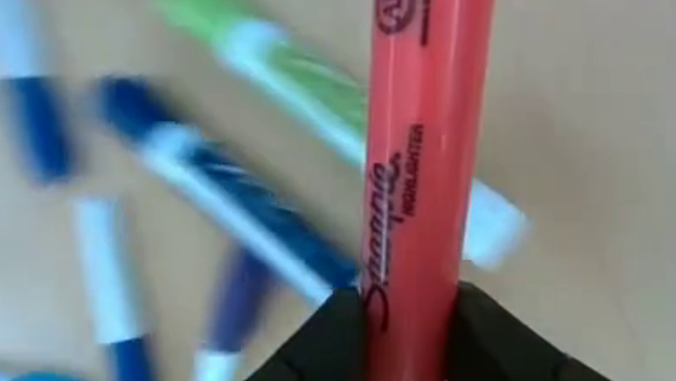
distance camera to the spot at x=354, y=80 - 16.4 centimeters
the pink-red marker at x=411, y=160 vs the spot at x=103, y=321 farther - The spot at x=103, y=321
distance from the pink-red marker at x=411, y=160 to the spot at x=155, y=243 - 13.3 centimeters
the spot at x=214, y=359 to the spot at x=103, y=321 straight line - 4.5 centimeters
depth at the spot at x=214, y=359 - 17.9 centimeters
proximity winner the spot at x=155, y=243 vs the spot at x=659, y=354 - The spot at x=659, y=354
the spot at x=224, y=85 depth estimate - 17.8 centimeters
